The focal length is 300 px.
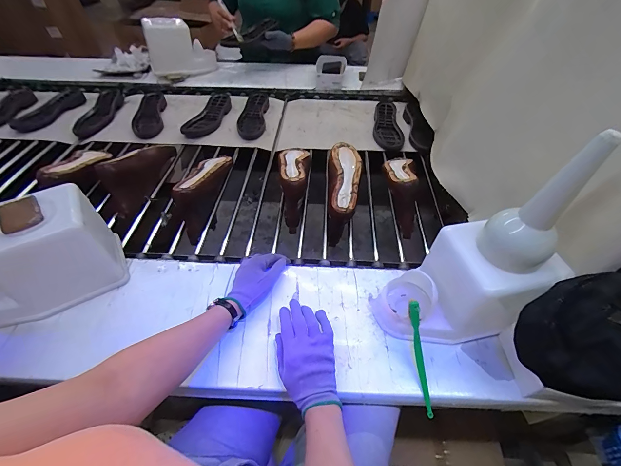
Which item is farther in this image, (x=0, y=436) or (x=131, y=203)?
(x=131, y=203)

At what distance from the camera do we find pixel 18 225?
444 mm

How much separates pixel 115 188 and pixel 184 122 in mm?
370

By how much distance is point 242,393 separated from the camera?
1.592 ft

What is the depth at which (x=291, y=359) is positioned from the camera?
42.8 cm

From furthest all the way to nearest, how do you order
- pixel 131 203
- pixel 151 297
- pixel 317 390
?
pixel 131 203
pixel 151 297
pixel 317 390

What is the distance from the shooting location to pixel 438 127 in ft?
2.860

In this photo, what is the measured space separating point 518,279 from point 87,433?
507 millimetres

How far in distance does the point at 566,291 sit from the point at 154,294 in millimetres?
642

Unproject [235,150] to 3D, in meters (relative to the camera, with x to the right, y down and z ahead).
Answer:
(-0.242, -0.266, 0.964)

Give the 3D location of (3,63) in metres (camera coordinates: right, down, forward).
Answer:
(-1.322, -0.730, 1.291)

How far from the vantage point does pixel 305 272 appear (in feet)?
1.978

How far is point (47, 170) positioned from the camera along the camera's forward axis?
2.213 ft

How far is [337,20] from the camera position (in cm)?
139.7

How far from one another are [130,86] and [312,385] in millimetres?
1296

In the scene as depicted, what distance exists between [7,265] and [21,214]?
0.080 m

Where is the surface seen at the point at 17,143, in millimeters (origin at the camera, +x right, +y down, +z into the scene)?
(-942, -289, 963)

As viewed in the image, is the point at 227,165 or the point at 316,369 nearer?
the point at 316,369

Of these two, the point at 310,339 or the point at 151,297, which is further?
the point at 151,297

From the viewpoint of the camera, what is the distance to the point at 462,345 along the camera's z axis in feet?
1.681

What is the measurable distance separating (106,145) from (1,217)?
0.565 metres

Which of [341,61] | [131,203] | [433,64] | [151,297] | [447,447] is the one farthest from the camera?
[341,61]

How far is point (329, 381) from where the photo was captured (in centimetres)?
44.0
